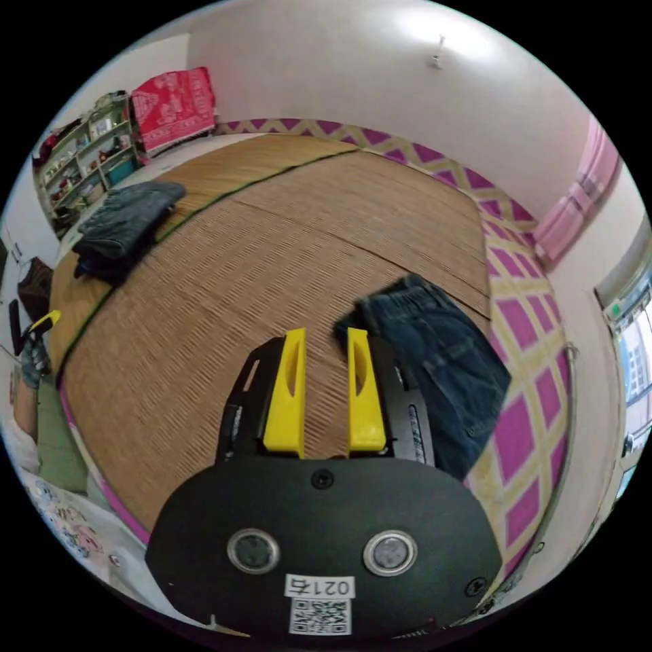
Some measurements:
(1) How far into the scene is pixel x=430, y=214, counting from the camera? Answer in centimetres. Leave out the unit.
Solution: 69.4
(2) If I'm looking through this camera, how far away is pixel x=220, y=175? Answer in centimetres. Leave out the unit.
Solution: 67.4
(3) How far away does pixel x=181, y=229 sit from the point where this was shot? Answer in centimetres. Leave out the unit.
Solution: 46.8
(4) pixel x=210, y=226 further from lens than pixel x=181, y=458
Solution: yes
